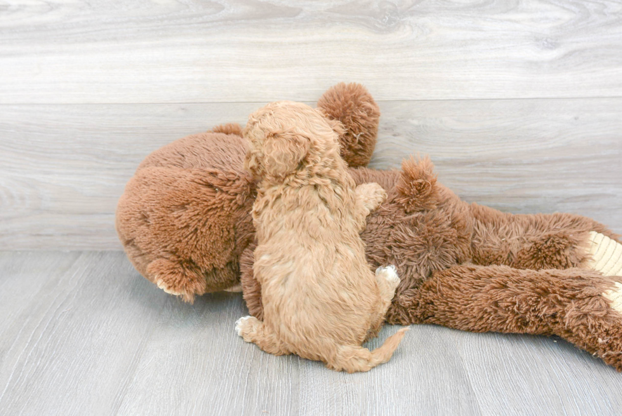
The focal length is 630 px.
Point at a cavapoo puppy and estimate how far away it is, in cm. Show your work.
Pixel: (313, 244)
Endpoints: (285, 101), (338, 369)
Size in the image = √((338 − 285)² + (369 − 101)²) = 273 px
Actual size ≈ 27.0 cm
Distance = focal length × actual size ÷ size in the image = 630 × 27.0 ÷ 273 = 62.3 cm
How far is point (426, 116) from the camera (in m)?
0.758
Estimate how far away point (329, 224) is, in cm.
62.8
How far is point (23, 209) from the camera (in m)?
0.840
